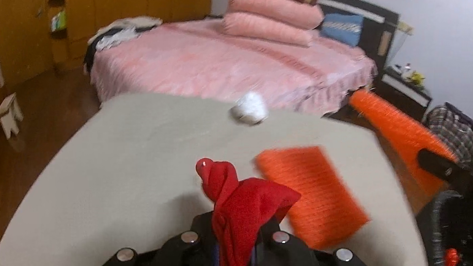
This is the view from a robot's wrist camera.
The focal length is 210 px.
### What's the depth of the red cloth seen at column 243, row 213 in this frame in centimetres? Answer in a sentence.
The range from the camera to the red cloth seen at column 243, row 213 is 8.4 cm.

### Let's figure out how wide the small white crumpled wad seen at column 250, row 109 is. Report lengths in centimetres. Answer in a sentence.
The small white crumpled wad seen at column 250, row 109 has a width of 5.9 cm.

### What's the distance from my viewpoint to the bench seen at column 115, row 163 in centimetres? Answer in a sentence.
Along the camera's viewing axis, the bench seen at column 115, row 163 is 25.2 cm out.

